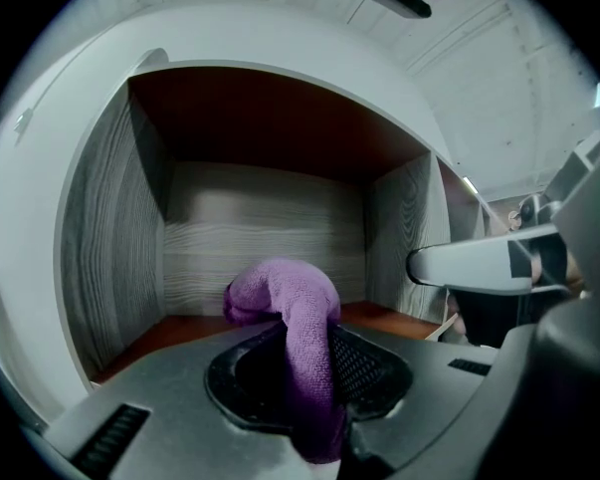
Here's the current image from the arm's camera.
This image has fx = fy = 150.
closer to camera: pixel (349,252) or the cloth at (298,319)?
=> The cloth at (298,319) is the nearer one.
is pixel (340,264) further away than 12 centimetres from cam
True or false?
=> true
